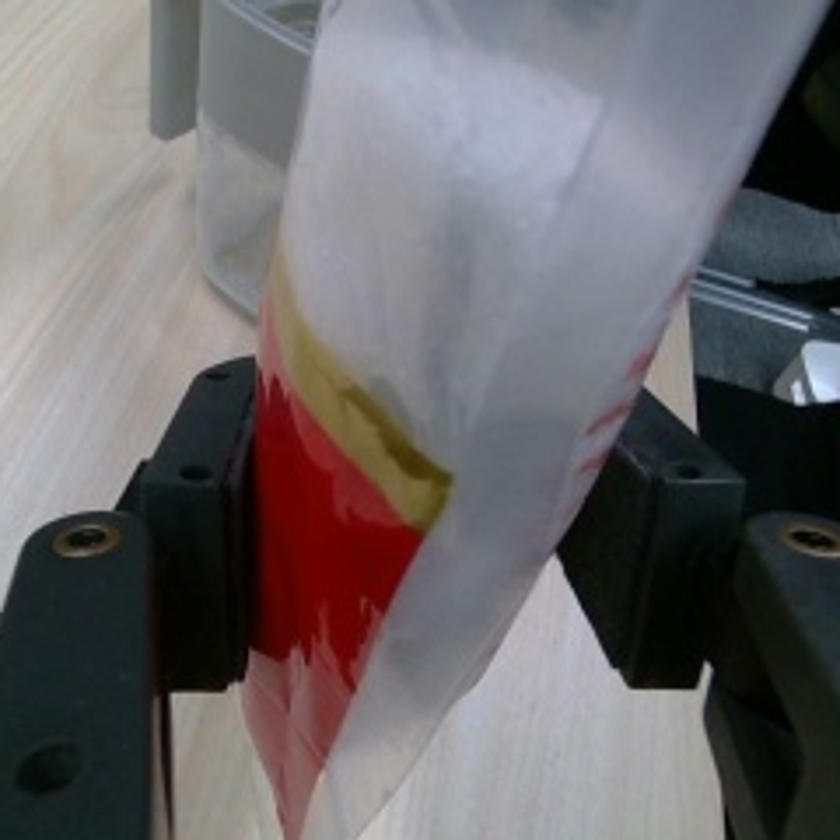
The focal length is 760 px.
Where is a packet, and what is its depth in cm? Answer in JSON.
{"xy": [533, 131], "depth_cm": 6.1}
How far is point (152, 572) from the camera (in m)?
0.071
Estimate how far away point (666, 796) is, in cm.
19.3
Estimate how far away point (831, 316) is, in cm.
131.8
